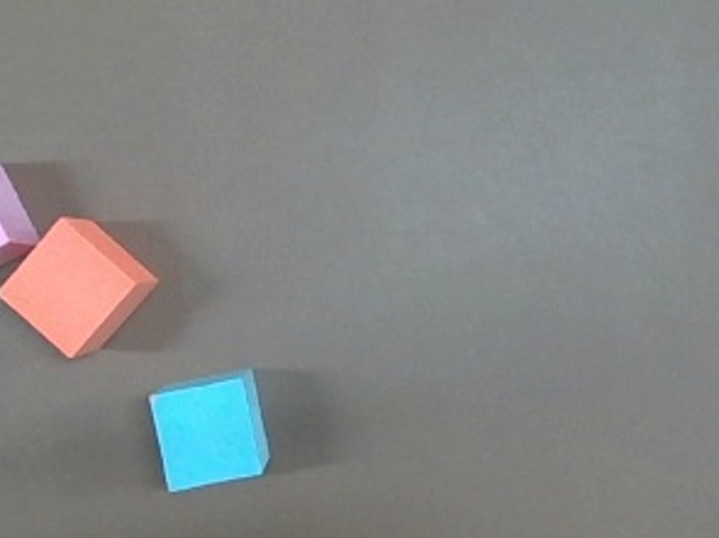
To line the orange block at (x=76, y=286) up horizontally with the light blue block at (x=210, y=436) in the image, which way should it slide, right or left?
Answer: right
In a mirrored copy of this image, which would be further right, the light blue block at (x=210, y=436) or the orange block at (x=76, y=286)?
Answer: the orange block
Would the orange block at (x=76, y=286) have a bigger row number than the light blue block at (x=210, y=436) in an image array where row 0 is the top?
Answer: no
